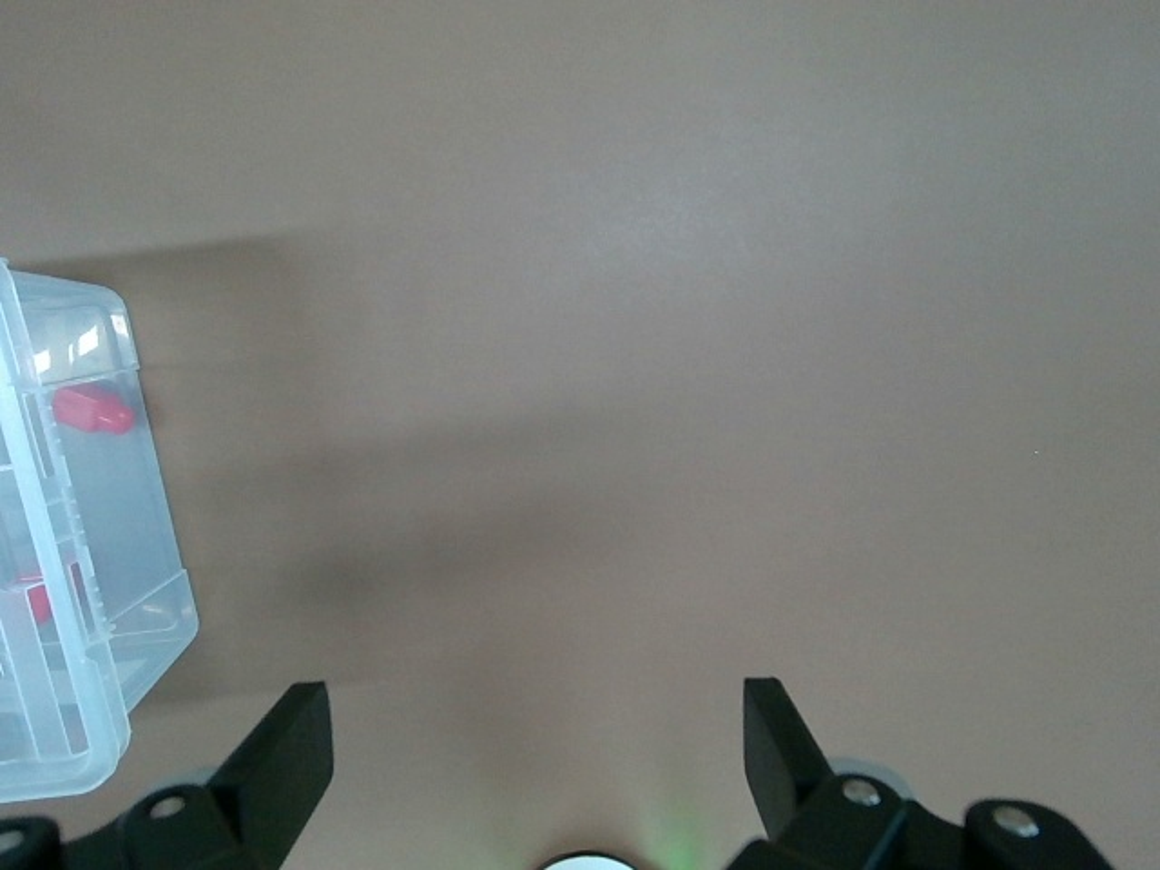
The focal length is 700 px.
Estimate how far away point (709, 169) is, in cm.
58.7
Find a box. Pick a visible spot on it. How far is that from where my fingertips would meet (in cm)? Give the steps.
Where the fingertips would meet: pixel (538, 693), depth ≈ 16.4 cm
Box: pixel (98, 615), depth ≈ 49.4 cm
Ahead = object depth - fingertip depth = 49.4 - 16.4 = 33.0 cm
Right of the fingertips ≈ -33.5 cm
Down from the fingertips ≈ 6.7 cm
Straight-line distance = √(ahead² + right² + down²) = √(33.0² + (-33.5)² + 6.7²) = 47.5 cm
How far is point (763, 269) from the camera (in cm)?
60.1
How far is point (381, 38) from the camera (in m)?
0.570
